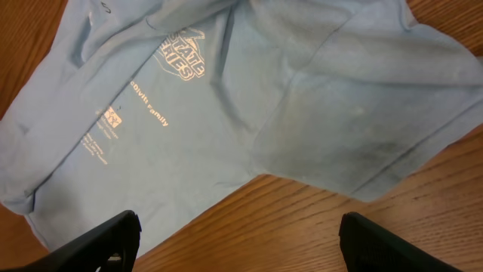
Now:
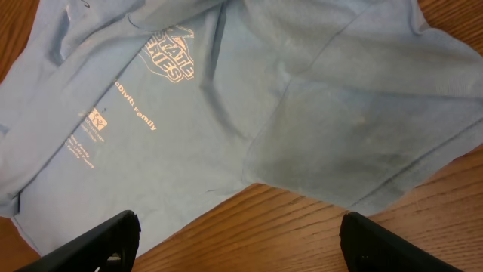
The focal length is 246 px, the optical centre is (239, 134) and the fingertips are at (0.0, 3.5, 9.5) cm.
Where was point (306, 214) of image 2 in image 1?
[310, 204]
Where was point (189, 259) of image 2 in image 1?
[196, 253]
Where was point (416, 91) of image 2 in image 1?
[408, 81]
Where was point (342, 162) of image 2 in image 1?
[342, 152]
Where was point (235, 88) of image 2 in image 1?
[243, 83]
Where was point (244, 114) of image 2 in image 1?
[251, 107]
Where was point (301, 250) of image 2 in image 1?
[306, 240]
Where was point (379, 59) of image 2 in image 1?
[373, 52]
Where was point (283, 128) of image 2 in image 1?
[287, 119]
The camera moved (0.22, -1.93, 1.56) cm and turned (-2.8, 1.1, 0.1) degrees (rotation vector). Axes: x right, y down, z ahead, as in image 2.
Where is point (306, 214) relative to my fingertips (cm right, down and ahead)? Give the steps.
Match in image 1: (310, 204)
Lens distortion: small
With the camera's turn undone = (310, 204) rotated by (2.8, -1.1, -0.1) degrees = (304, 191)
Shift in y = 191 - 214 = -23 px
Pixels from centre = 191 - 134 = 57 px
Depth = (focal length * move down - pixels from centre * move ahead) / shift = (246 * (-1.93) - 57 * 1.56) / (-23) = (-474.78 - 88.92) / (-23) = -563.7 / (-23) = 24.5 cm
Right of the camera = (x - centre x) * depth / focal length = (306 - 239) * 24.5 / 246 = 6.7 cm
Down from the camera = (y - centre y) * depth / focal length = (214 - 134) * 24.5 / 246 = 8.0 cm
Offset = (right, down, depth) - fingertips = (6.7, 8.0, 24.5) - (0.0, 3.5, 9.5) = (6.7, 4.5, 15.0) cm
Between the fingers? no
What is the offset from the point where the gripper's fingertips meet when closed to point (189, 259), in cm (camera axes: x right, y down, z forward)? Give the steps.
Match in image 1: (196, 253)
Lens distortion: small
With the camera's turn undone = (196, 253) rotated by (2.8, -1.1, -0.1) degrees = (192, 239)
Shift in y = 239 - 259 = -20 px
Pixels from centre = 239 - 134 = 105 px
Depth = (focal length * move down - pixels from centre * move ahead) / shift = (246 * (-1.93) - 105 * 1.56) / (-20) = (-474.78 - 163.8) / (-20) = -638.58 / (-20) = 31.9 cm
Right of the camera = (x - centre x) * depth / focal length = (189 - 239) * 31.9 / 246 = -6.5 cm
Down from the camera = (y - centre y) * depth / focal length = (259 - 134) * 31.9 / 246 = 16.2 cm
Offset = (right, down, depth) - fingertips = (-6.5, 16.2, 31.9) - (0.0, 3.5, 9.5) = (-6.5, 12.7, 22.4) cm
Between the fingers? no
